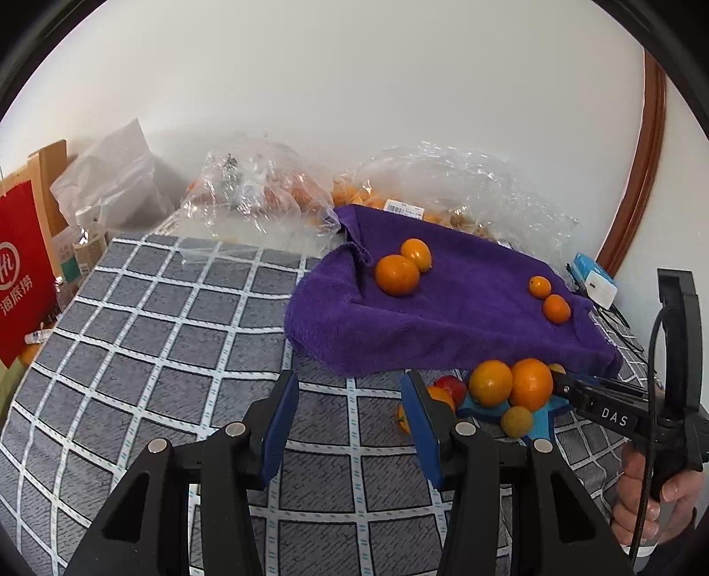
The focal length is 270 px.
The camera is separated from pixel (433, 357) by 7.2 inches.
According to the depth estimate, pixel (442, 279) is 11.3 inches from the camera.
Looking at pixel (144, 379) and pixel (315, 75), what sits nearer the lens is pixel (144, 379).
